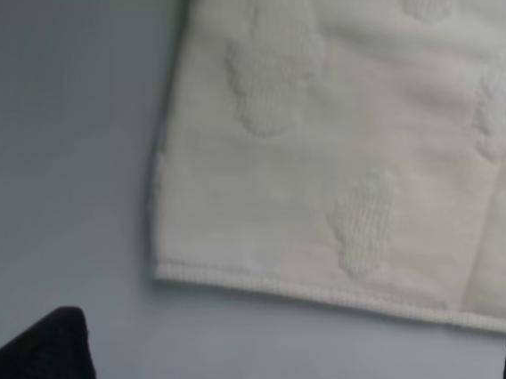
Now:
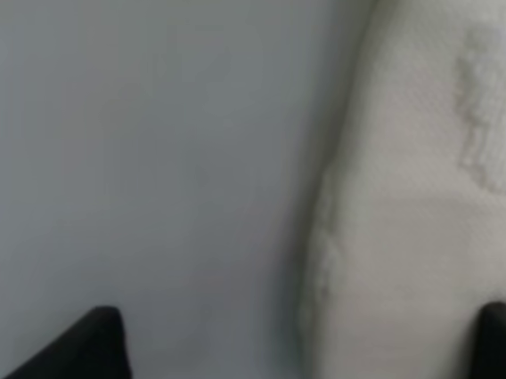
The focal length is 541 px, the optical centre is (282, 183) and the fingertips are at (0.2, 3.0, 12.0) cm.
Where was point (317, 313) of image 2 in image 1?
[155, 201]
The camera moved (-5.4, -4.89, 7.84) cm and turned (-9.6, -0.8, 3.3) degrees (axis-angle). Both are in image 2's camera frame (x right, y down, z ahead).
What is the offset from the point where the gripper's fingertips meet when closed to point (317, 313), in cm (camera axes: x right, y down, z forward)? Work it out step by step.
Same point in image 1: (155, 201)
Lens distortion: small
Without the rotation = (155, 201) rotated by (9.6, 0.8, -3.3) degrees = (161, 117)
Parallax in y = 117 - 313 = -196 px
Pixels from centre = 117 - 183 = -66 px
Depth = (focal length * move down - pixels from centre * move ahead) / parallax = (541 * (-4.89) - (-66) * 7.84) / (-196) = (-2645.49 - (-517.44)) / (-196) = -2128.05 / (-196) = 10.9 cm
Right of the camera = (x - centre x) * depth / focal length = (317 - 282) * 10.9 / 541 = 0.7 cm
Down from the camera = (y - centre y) * depth / focal length = (313 - 183) * 10.9 / 541 = 2.6 cm
Offset = (right, down, depth) - fingertips = (0.7, 2.6, 10.9) - (0.2, 3.0, 12.0) = (0.5, -0.4, -1.1) cm
Would the fingertips close on that exact spot? yes
